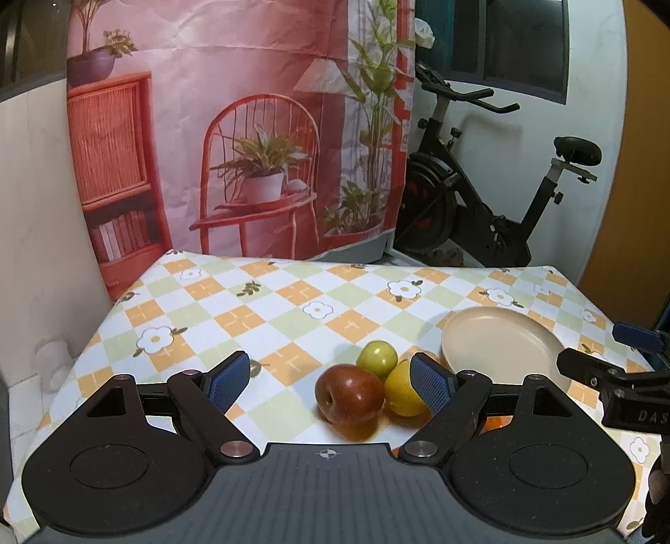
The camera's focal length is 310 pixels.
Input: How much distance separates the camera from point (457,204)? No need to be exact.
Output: 1.34 metres
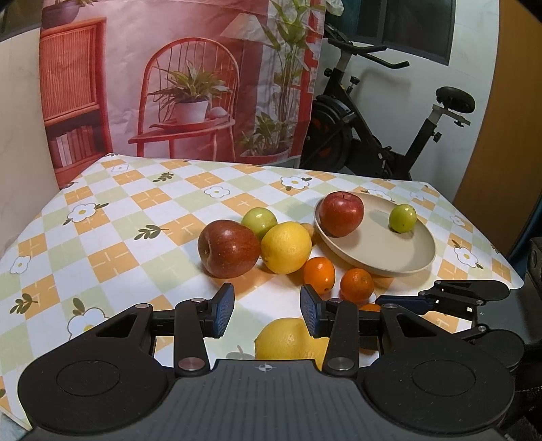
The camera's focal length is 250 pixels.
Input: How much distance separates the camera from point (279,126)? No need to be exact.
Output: 1.20 metres
